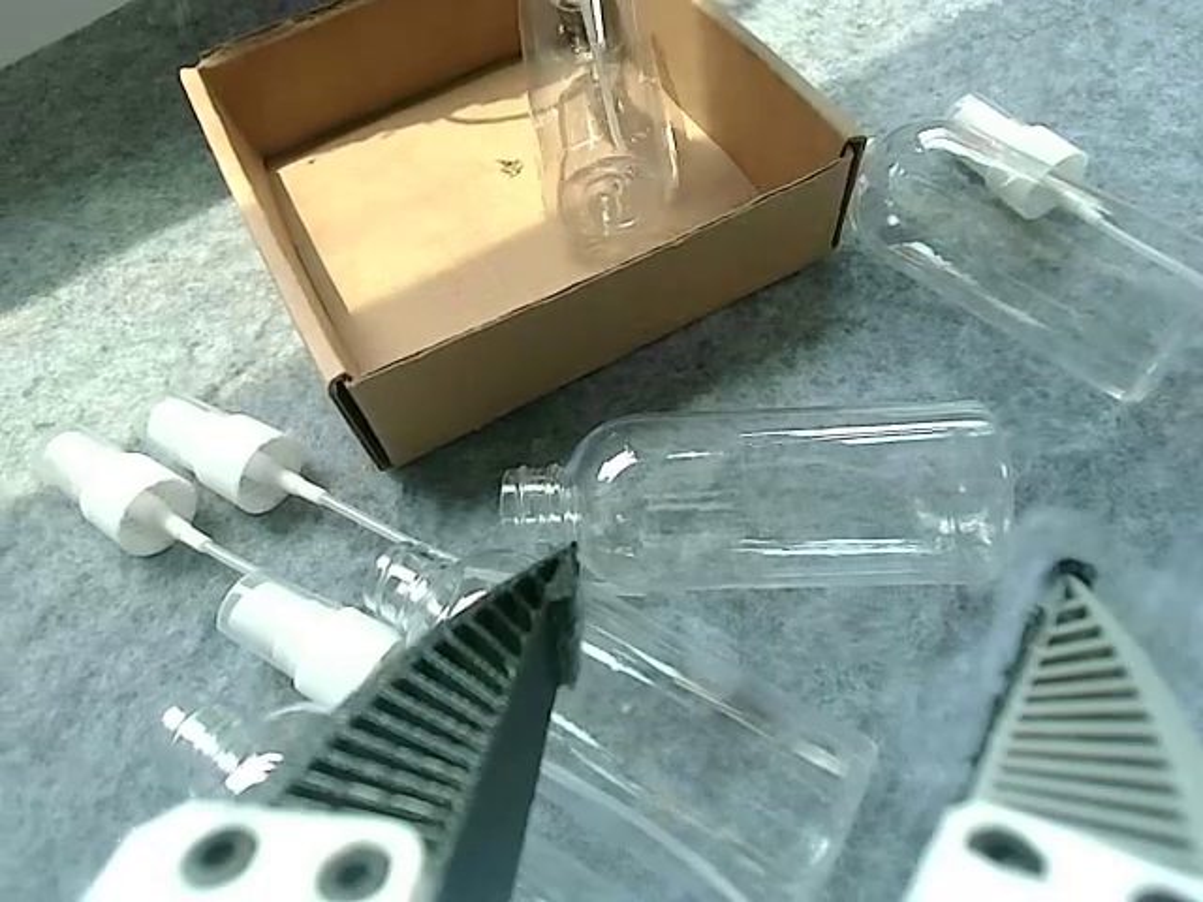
> Tell me how far into the scene the bottle at [824, 497] sits, measured from the camera. Reply in plain English.
The bottle at [824, 497] has a depth from the camera of 8.6 inches.
> Estimate the actual length of the bottle at [824, 497]. Reply in plain English.
Along its longest axis, the bottle at [824, 497] measures 5.2 inches.
> Distance of the bottle at [824, 497] relative to the cardboard box at [365, 123]? Reply in plain English.
The vector from the cardboard box at [365, 123] to the bottle at [824, 497] has a length of 8.5 inches.
